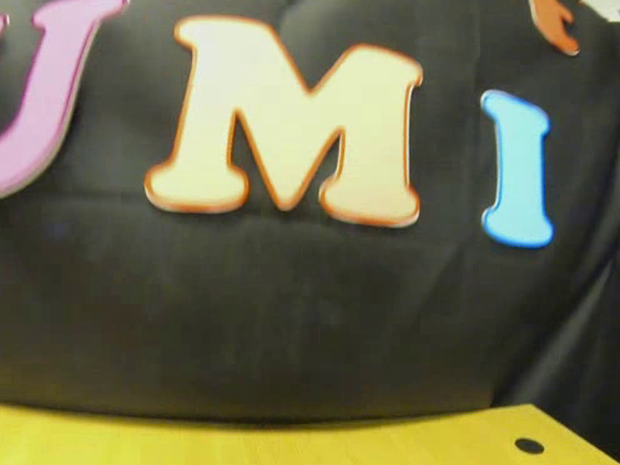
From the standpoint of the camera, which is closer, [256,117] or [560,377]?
[256,117]

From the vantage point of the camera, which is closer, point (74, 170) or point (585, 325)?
point (74, 170)

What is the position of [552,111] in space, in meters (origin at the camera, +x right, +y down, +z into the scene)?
(0.446, -0.288, 0.627)

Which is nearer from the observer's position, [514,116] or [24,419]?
[24,419]

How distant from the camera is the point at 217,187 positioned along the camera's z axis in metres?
0.460

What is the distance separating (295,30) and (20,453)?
2.351ft

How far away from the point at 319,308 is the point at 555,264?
1.547 feet

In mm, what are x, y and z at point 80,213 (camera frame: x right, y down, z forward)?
(-265, -38, 414)

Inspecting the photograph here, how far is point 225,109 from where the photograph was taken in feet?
1.518

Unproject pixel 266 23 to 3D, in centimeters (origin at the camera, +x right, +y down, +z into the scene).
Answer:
(-5.4, -33.2, 47.6)

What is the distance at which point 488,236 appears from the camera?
58.0 centimetres

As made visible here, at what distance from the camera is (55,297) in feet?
1.359

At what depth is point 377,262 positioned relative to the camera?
0.526 meters

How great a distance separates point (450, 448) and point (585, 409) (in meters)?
0.527

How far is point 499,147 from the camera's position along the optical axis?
582mm

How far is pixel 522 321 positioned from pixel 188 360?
569mm

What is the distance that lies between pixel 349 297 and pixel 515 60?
57.6cm

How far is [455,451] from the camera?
0.481 metres

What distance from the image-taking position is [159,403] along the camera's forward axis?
0.461 meters

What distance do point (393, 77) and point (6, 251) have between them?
1.859 ft

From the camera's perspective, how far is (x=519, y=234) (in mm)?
603
